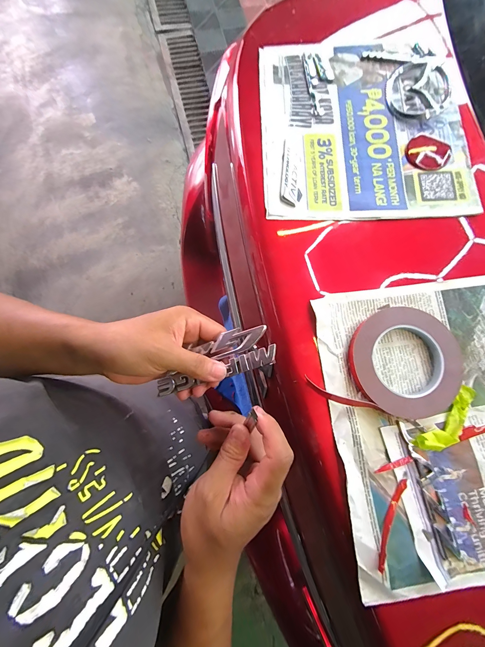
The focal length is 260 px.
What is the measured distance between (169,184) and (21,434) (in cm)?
182.9

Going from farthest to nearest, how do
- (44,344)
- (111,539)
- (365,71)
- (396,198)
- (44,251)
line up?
(44,251) > (365,71) > (396,198) > (44,344) > (111,539)

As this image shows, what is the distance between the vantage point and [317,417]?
0.962ft

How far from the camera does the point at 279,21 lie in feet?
1.502

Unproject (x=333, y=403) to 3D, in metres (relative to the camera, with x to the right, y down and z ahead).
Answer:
(0.102, 0.089, 0.294)

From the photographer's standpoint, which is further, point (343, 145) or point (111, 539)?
point (343, 145)

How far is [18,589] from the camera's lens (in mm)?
162

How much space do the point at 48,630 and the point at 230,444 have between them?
0.152 m

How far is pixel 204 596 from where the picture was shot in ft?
0.740

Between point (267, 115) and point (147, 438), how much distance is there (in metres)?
0.475

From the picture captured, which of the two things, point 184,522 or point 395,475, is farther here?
point 395,475

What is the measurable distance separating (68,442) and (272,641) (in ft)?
5.217

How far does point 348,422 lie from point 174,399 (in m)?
0.253

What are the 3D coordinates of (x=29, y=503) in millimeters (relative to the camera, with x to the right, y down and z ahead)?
(-153, 130, 189)

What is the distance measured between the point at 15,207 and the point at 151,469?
6.393 feet

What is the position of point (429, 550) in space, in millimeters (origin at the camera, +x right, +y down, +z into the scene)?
(190, 230, 266)

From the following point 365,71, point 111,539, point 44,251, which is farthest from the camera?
point 44,251

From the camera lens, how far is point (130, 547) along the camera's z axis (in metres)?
0.228

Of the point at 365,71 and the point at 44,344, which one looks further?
the point at 365,71

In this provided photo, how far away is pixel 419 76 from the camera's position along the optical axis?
39.3 centimetres

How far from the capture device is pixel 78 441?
26.1 cm

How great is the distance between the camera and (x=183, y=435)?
0.367 m

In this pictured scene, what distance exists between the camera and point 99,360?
0.249m
